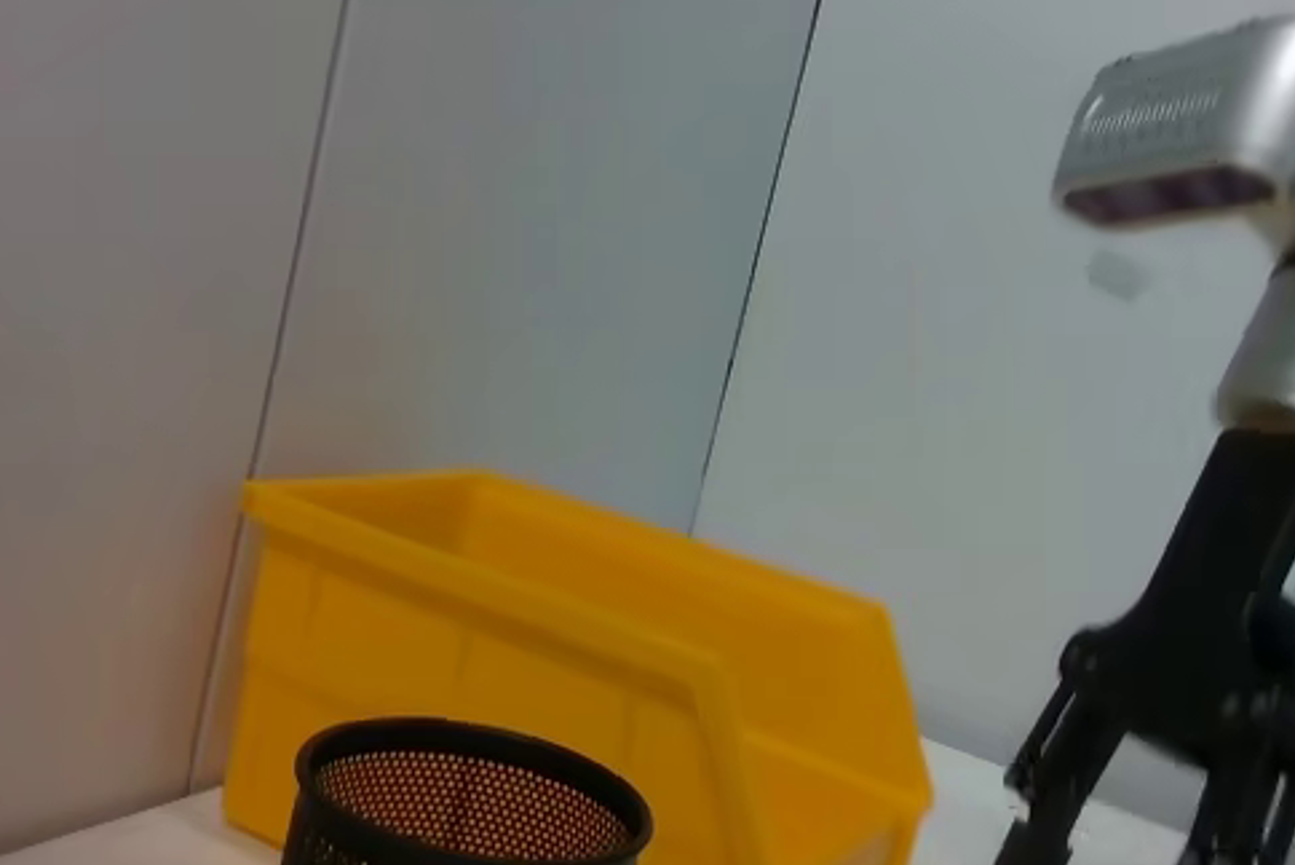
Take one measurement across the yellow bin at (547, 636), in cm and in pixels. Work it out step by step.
Real size ≈ 23.6 cm
Opposite edges: (249, 631), (905, 862)
Size in pixels = √((905 - 249)² + (862 - 631)²) = 695 px
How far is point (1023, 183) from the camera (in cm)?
87.4
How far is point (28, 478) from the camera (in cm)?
47.9
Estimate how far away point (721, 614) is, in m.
0.60
